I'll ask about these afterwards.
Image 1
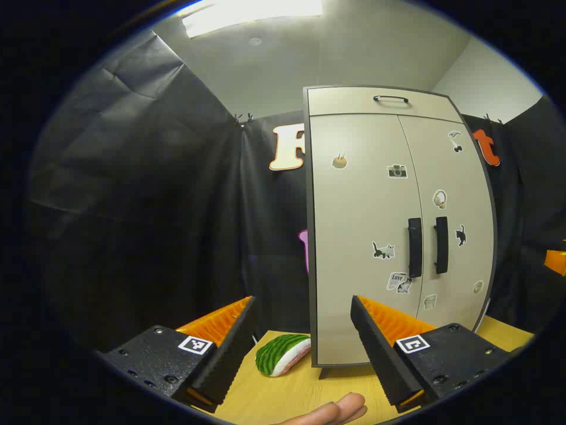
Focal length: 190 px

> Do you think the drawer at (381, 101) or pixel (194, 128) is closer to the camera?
Closer: the drawer at (381, 101)
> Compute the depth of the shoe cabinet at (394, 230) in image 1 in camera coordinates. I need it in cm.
Close to 36.3 centimetres.
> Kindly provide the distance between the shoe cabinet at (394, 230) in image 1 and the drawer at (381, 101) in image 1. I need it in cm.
About 43.8 centimetres.
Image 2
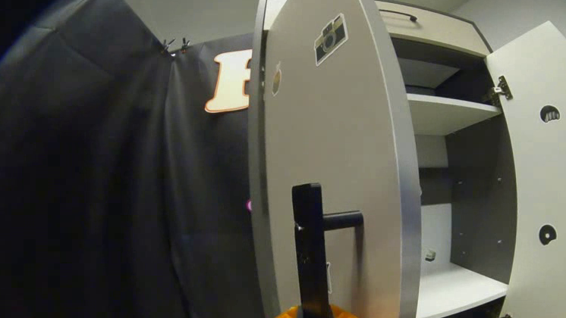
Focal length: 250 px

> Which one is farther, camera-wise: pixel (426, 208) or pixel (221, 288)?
My answer is pixel (221, 288).
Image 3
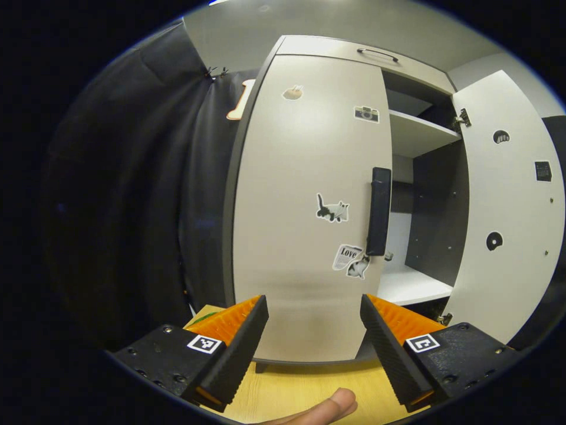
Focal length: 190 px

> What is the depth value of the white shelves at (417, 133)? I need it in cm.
Maybe 35.6 centimetres.
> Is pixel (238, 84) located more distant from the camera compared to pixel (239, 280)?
yes
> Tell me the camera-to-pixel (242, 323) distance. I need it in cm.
Pixel (242, 323) sits about 9.9 centimetres away.
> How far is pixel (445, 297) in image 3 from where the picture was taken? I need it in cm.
Close to 29.7 centimetres.
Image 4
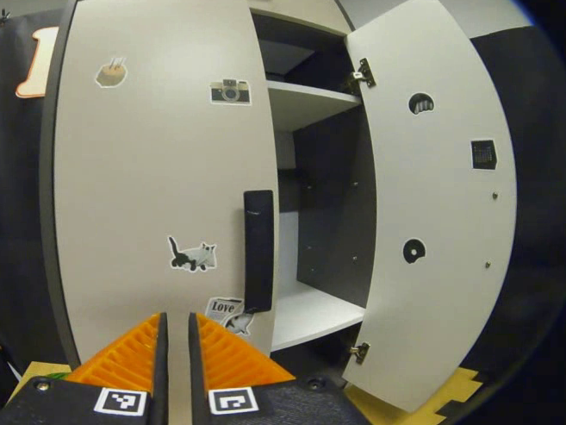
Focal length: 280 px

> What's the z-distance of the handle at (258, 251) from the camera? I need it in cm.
Approximately 30.6 centimetres.
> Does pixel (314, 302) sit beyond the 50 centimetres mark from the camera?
yes
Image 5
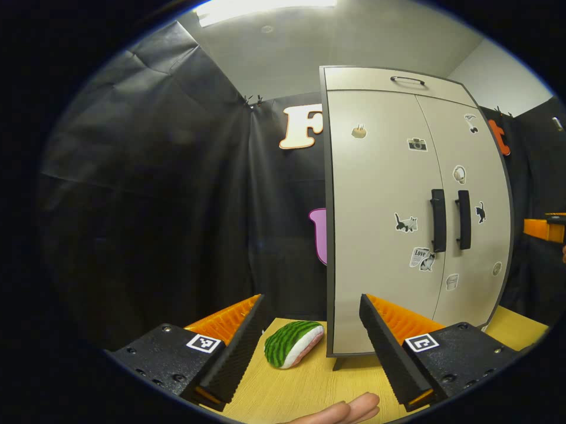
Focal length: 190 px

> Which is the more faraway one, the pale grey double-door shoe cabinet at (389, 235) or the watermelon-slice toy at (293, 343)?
The watermelon-slice toy, by depth.
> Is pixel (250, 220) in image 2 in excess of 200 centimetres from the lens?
no
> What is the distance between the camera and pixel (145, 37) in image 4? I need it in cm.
I'd say 25.9 centimetres.
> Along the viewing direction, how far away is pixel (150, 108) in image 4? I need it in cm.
I'd estimate 26.8 centimetres.
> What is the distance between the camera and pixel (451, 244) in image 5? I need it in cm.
Close to 28.5 centimetres.
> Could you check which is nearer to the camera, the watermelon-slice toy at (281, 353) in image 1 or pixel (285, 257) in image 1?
The watermelon-slice toy at (281, 353) in image 1 is nearer the lens.
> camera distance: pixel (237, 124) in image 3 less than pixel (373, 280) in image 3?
no
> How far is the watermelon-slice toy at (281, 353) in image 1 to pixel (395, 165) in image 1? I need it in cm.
roughly 73.4 centimetres
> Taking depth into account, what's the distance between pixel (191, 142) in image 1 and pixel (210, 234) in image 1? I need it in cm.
Roughly 42.8 centimetres.
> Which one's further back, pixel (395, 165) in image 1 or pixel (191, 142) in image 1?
Pixel (191, 142) in image 1 is deeper.
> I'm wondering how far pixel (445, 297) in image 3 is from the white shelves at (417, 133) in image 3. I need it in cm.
It's about 50.2 centimetres.
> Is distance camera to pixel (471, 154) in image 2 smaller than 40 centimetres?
no
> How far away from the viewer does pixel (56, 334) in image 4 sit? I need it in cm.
Close to 55.6 centimetres.
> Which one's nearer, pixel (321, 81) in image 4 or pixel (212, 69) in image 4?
Pixel (212, 69) in image 4 is the nearer one.
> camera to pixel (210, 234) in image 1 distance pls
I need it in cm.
Somewhere near 75.4 centimetres.
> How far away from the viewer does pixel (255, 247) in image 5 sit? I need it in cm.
Around 90.9 centimetres.
